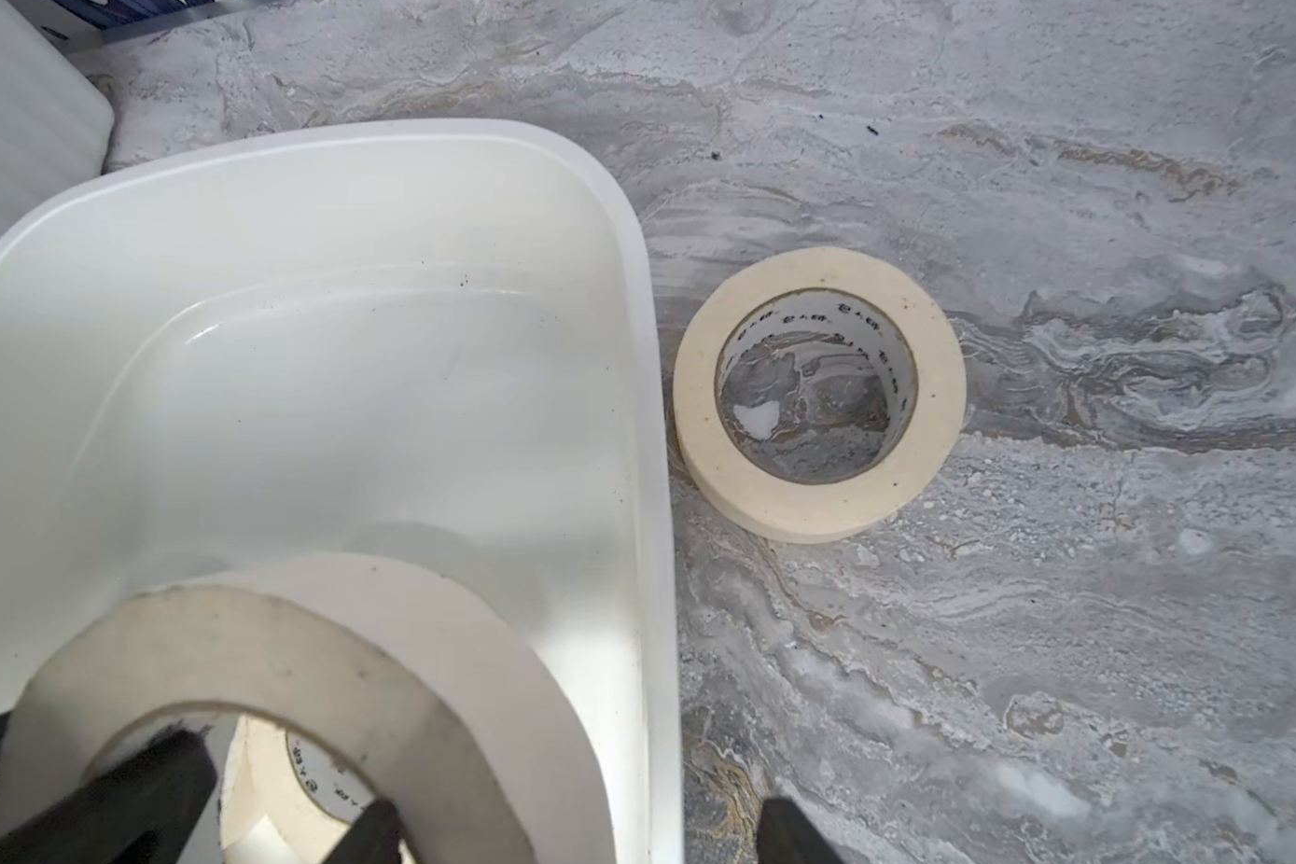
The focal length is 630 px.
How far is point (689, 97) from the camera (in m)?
0.350
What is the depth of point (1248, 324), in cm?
27.5
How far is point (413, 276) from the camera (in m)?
0.350
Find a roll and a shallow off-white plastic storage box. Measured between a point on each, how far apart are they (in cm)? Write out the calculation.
Roll: pixel (823, 290), depth ≈ 27.7 cm
Shallow off-white plastic storage box: pixel (288, 344), depth ≈ 35.6 cm
Gap across the image ≈ 27.3 cm
Depth gap = 35.6 - 27.7 = 7.9 cm
Distance = sqrt(gap across the image^2 + depth gap^2) = sqrt(27.3^2 + 7.9^2) = 28.4 cm
